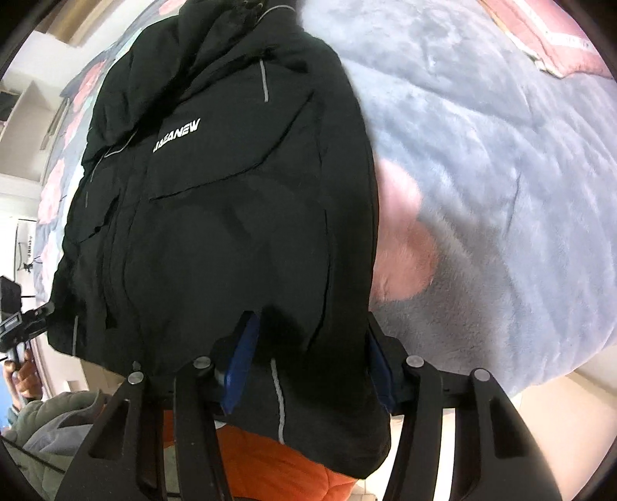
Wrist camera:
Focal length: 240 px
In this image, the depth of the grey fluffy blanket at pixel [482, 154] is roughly 110 mm.
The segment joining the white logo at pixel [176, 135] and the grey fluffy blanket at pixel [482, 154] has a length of 246 mm.
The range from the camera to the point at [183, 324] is 148 mm.
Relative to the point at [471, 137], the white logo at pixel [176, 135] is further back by 64 mm.
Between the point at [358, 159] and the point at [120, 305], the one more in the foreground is the point at [358, 159].
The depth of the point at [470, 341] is 98 mm.
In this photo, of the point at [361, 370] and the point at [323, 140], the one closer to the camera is the point at [361, 370].
